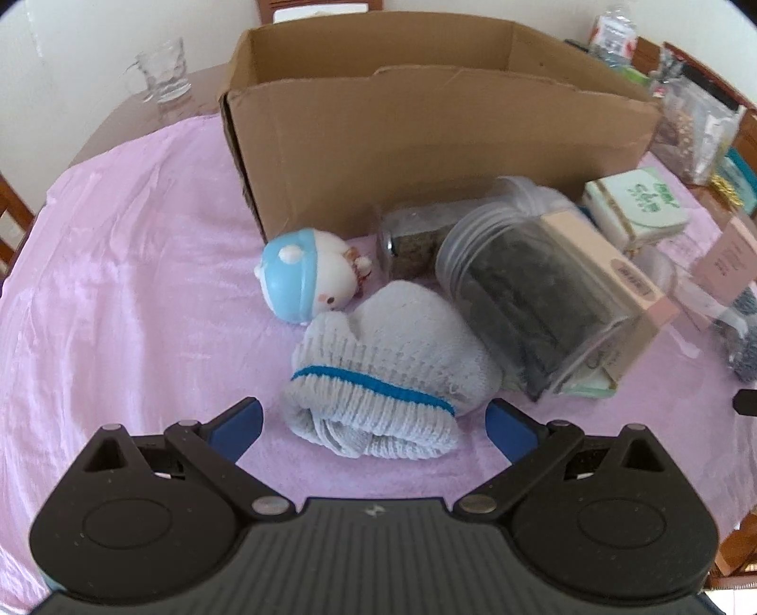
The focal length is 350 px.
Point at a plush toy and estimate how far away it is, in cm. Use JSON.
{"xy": [308, 274], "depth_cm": 15.0}
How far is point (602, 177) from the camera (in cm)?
20.4
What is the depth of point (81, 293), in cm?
19.2
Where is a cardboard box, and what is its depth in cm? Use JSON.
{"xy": [343, 114], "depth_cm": 13.7}
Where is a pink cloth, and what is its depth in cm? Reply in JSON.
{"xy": [135, 317], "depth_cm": 18.1}
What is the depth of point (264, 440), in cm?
14.8
